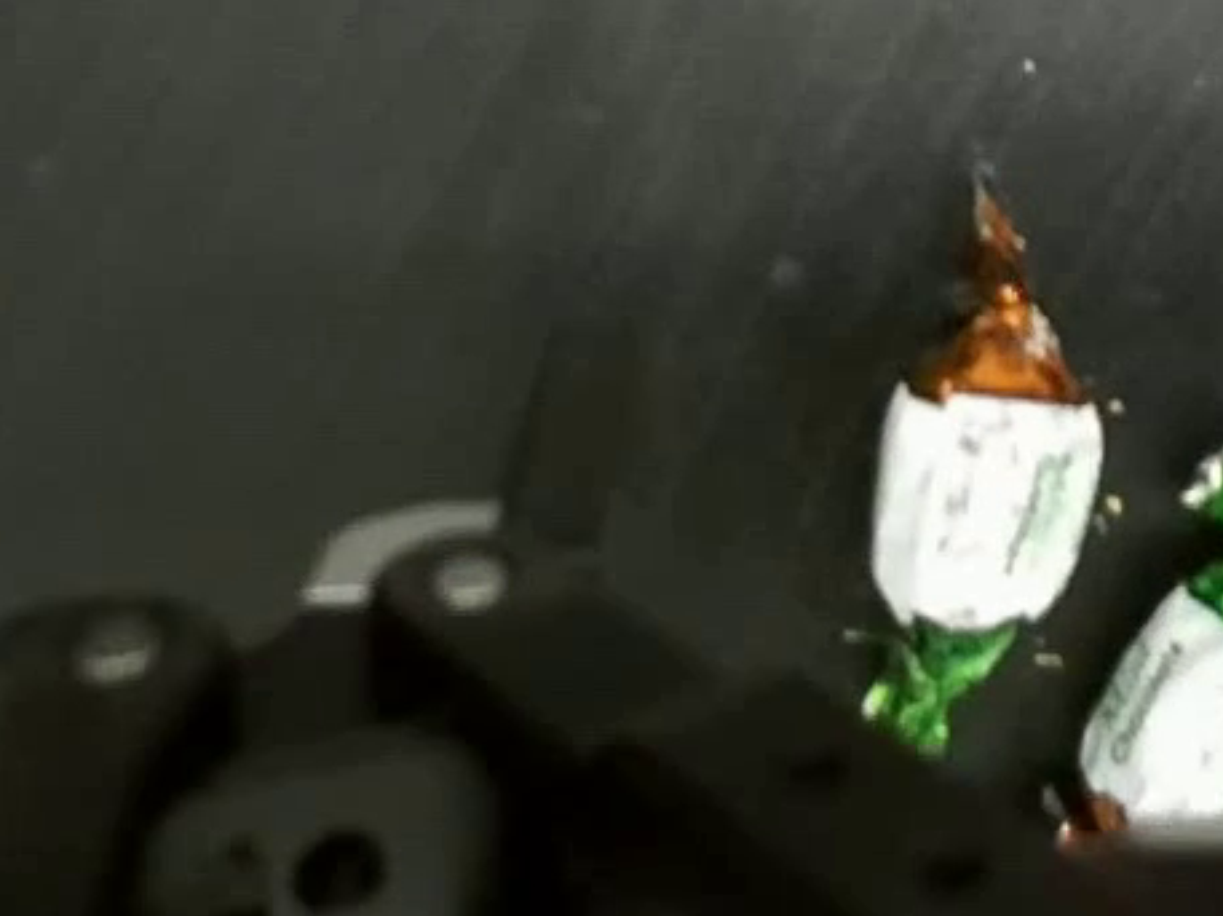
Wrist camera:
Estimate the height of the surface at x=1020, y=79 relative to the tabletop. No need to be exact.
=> 0 millimeters
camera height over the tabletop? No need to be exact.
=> 189 millimeters
